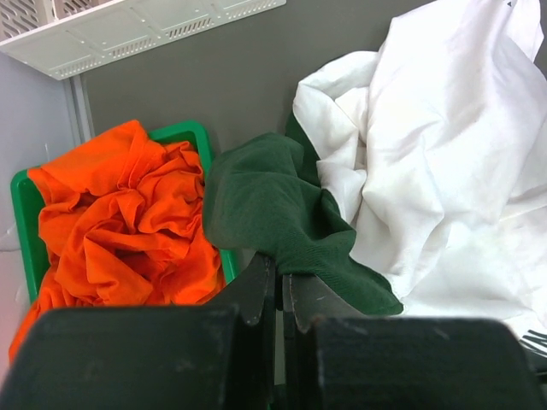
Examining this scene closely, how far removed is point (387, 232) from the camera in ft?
0.974

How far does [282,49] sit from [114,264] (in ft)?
1.010

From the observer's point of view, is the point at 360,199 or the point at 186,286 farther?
the point at 186,286

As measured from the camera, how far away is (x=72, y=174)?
0.331m

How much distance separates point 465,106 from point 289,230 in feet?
0.861

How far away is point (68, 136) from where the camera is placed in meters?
0.485

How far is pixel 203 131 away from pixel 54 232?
0.634ft

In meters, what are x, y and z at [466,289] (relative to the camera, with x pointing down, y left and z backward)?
(0.077, -0.174, -0.305)

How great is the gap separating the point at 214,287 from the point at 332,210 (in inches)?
8.88

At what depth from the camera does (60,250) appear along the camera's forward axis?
1.155 feet

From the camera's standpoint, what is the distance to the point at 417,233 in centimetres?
27.6

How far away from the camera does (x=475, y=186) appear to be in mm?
287

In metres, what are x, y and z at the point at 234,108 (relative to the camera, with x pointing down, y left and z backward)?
(-0.120, 0.054, -0.413)

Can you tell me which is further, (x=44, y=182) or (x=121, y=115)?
(x=121, y=115)

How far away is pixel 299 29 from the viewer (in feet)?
1.322

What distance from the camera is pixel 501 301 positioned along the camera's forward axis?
297mm

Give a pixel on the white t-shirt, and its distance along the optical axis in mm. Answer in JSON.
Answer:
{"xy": [427, 145], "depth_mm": 303}

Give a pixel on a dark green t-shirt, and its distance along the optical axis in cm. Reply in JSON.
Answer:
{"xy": [273, 206], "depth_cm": 13.6}

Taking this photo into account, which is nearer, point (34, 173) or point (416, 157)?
point (416, 157)
